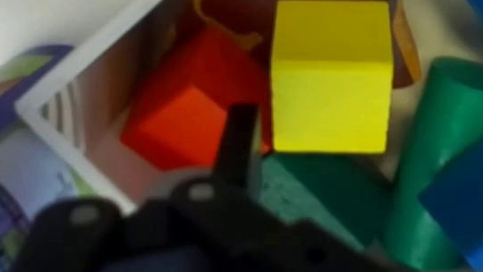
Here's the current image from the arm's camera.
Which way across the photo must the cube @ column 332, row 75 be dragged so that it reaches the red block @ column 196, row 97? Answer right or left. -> Left
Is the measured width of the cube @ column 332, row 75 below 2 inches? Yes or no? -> Yes
